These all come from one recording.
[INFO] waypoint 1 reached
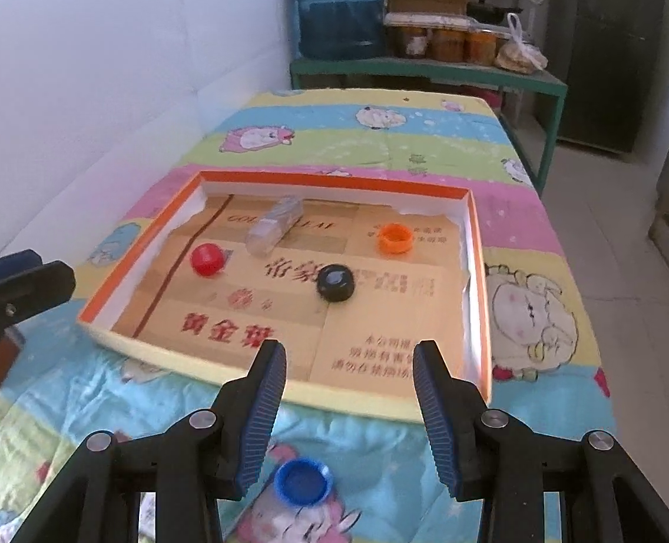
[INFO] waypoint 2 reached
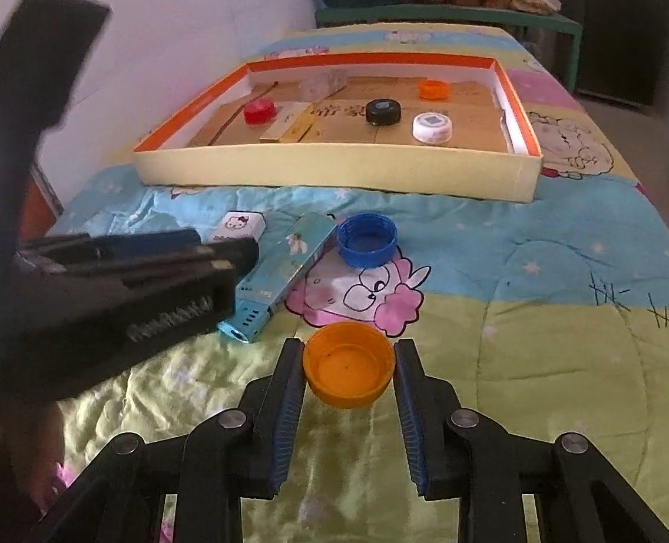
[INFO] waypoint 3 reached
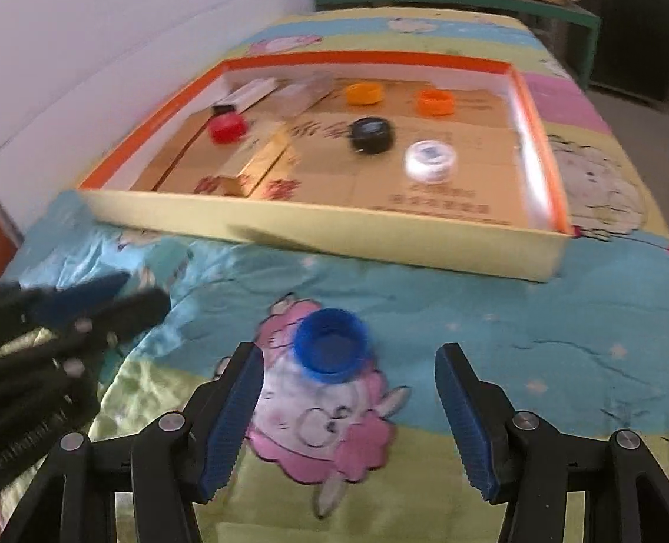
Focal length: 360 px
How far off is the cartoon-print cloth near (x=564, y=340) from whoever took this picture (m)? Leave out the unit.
0.138
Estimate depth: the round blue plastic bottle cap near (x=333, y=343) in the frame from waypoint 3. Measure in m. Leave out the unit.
0.149
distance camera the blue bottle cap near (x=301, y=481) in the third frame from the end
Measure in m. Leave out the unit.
0.181
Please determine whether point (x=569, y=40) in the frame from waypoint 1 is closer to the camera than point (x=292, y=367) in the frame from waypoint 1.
No
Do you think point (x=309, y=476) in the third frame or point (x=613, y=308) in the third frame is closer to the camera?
point (x=309, y=476) in the third frame
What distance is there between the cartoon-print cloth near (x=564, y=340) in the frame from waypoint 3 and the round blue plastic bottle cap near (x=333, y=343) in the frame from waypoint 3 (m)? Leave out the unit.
0.104
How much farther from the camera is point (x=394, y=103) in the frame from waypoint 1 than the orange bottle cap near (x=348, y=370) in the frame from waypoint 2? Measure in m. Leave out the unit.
0.509
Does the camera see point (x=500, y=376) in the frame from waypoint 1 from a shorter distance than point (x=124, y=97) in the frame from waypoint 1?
Yes
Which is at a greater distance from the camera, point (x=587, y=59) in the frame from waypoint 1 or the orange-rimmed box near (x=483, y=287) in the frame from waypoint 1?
point (x=587, y=59) in the frame from waypoint 1
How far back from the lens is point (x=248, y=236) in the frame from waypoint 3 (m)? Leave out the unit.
0.190
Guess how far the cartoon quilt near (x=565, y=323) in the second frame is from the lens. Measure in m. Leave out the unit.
0.142
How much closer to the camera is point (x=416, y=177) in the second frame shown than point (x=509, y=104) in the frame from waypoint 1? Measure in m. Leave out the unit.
1.582
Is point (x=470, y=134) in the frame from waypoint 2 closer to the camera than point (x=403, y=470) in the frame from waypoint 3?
No
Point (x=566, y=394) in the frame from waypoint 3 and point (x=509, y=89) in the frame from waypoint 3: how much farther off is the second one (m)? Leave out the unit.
0.138
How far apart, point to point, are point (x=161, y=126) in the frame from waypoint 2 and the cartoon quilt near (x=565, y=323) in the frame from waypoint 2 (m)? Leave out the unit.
0.331
